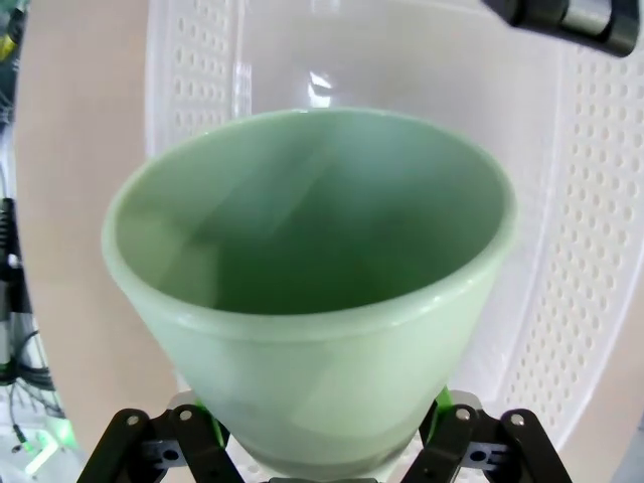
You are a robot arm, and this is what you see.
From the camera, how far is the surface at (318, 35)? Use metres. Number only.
0.185
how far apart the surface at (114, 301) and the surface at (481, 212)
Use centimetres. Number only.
22.7
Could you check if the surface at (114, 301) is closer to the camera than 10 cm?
No.
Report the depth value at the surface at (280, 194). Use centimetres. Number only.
11.9
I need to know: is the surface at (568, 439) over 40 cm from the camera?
No.
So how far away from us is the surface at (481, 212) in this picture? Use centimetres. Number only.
8.3
